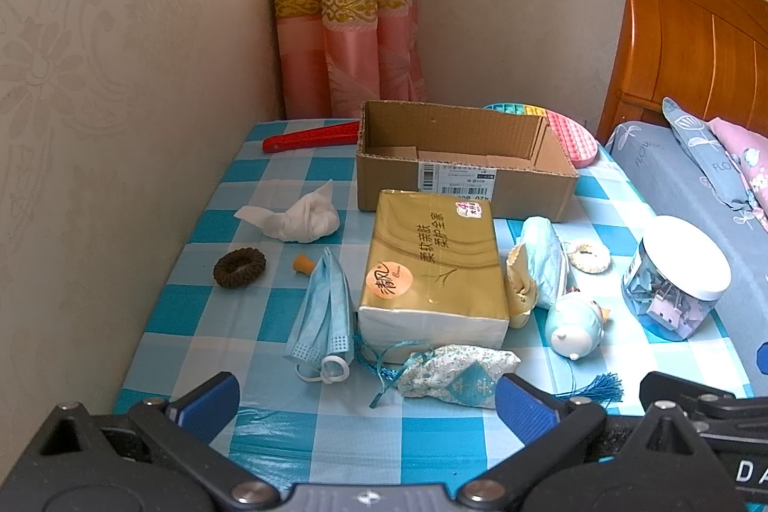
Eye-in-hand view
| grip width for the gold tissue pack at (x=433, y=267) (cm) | 9.2 |
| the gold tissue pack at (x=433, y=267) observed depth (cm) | 25.6 |
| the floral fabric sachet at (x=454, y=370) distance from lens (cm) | 23.5 |
